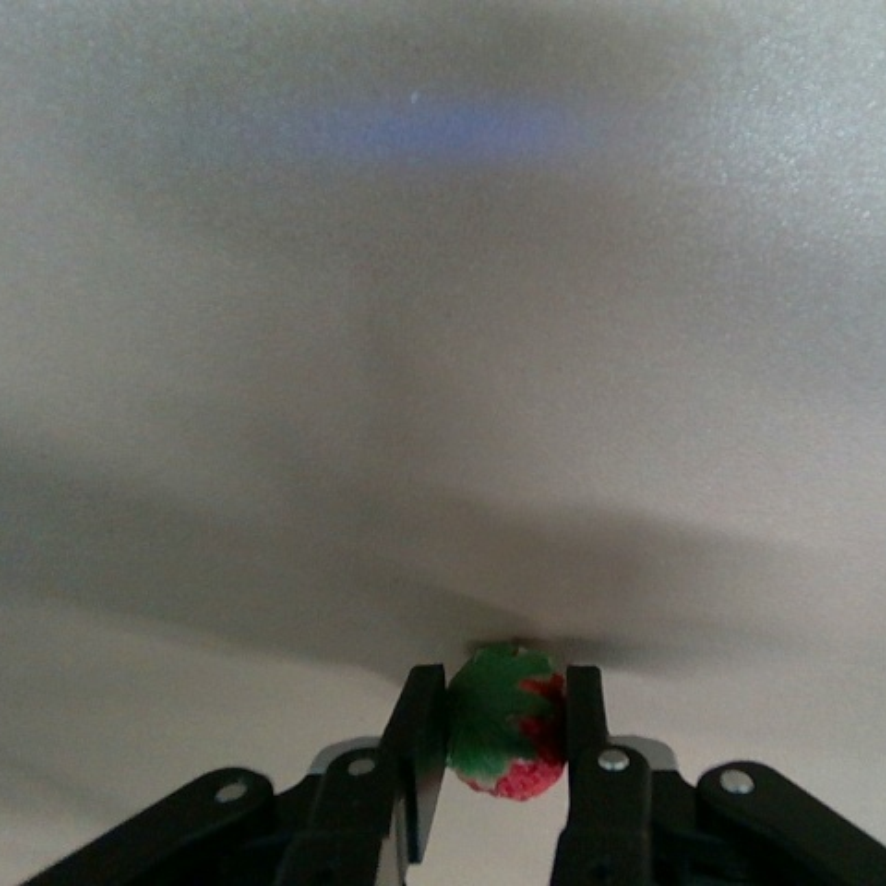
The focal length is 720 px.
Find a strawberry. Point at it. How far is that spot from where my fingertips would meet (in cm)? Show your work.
Where the fingertips would meet: pixel (505, 705), depth ~ 16.4 cm
Strawberry: pixel (508, 691), depth ~ 15.2 cm
Ahead = object depth - fingertip depth = 15.2 - 16.4 = -1.2 cm
Right of the fingertips ~ 0.1 cm
Down from the fingertips ~ -0.7 cm
Straight-line distance = sqrt(ahead**2 + right**2 + down**2) = sqrt((-1.2)**2 + 0.1**2 + (-0.7)**2) = 1.4 cm
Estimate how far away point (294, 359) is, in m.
0.137
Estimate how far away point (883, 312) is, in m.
0.128
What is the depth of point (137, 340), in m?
0.136
